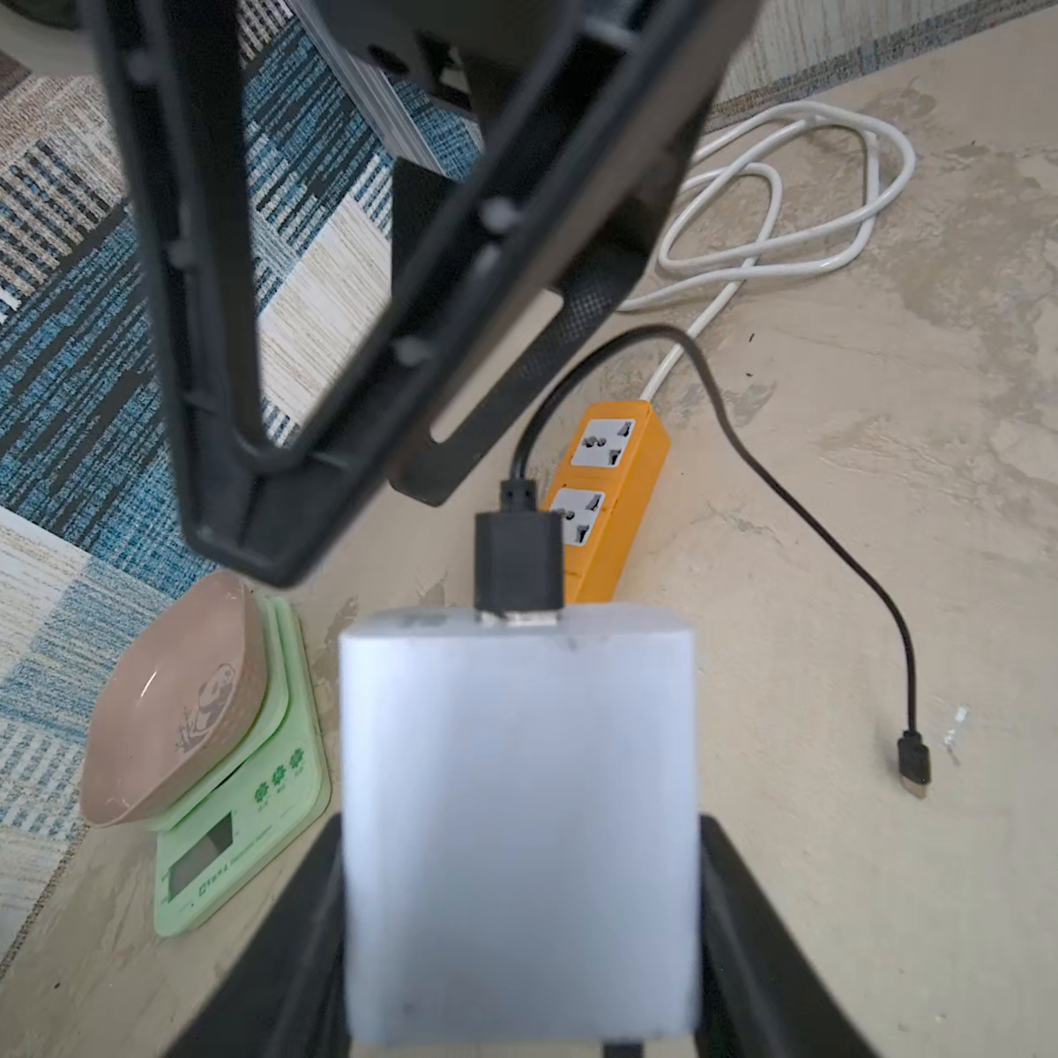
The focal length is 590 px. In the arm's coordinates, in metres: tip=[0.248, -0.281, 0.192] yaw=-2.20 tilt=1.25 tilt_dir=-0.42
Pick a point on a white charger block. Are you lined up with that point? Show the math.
White charger block: pixel (516, 825)
Going straight down, the gripper lands at: (530, 847)
Error right in the picture ≈ 0.015 m (measured parallel to the ground, though from here the point appears left of the landing spot)
Error up in the picture ≈ -0.005 m (measured parallel to the ground, though from here the point appears above the landing spot)
Picture right, in the arm's axes = (cos(yaw), sin(yaw)) = (cos(-2.20), sin(-2.20)) = (-0.589, -0.808)
Picture up, in the arm's axes = (-sin(yaw), cos(yaw)) = (0.808, -0.589)
Move = error right × picture right + error up × picture up = 0.015 × (-0.589, -0.808) + (-0.005) × (0.808, -0.589) = (-0.013, -0.009) m
Goal = tip + move = (0.248, -0.281) + (-0.013, -0.009) = (0.235, -0.290) m
Length of the move = √((-0.013)² + (-0.009)²) = 0.016 m
Lined up (within 0.02 m)? 0.016 < 0.02, so yes
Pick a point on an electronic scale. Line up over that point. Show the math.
Electronic scale: pixel (238, 825)
Going straight down, the gripper lands at: (530, 847)
Error right in the picture ≈ -0.304 m
Error up in the picture ≈ 0.081 m
Picture right, in the arm's axes = (cos(yaw), sin(yaw)) = (cos(-2.20), sin(-2.20)) = (-0.589, -0.808)
Picture up, in the arm's axes = (-sin(yaw), cos(yaw)) = (0.808, -0.589)
Move = error right × picture right + error up × picture up = -0.304 × (-0.589, -0.808) + 0.081 × (0.808, -0.589) = (0.245, 0.198) m
Goal = tip + move = (0.248, -0.281) + (0.245, 0.198) = (0.493, -0.083) m
Length of the move = √(0.245² + 0.198²) = 0.315 m
Lined up already (within 0.02 m)? 0.315 ≥ 0.02, so no
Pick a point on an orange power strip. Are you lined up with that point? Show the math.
Orange power strip: pixel (613, 495)
Going straight down, the gripper lands at: (530, 847)
Error right in the picture ≈ -0.034 m (measured parallel to the ground, though from here the point appears right of the landing spot)
Error up in the picture ≈ 0.203 m
Picture right, in the arm's axes = (cos(yaw), sin(yaw)) = (cos(-2.20), sin(-2.20)) = (-0.589, -0.808)
Picture up, in the arm's axes = (-sin(yaw), cos(yaw)) = (0.808, -0.589)
Move = error right × picture right + error up × picture up = -0.034 × (-0.589, -0.808) + 0.203 × (0.808, -0.589) = (0.184, -0.092) m
Goal = tip + move = (0.248, -0.281) + (0.184, -0.092) = (0.432, -0.373) m
Length of the move = √(0.184² + (-0.092)²) = 0.206 m
Lined up (within 0.02 m)? 0.206 ≥ 0.02, so no
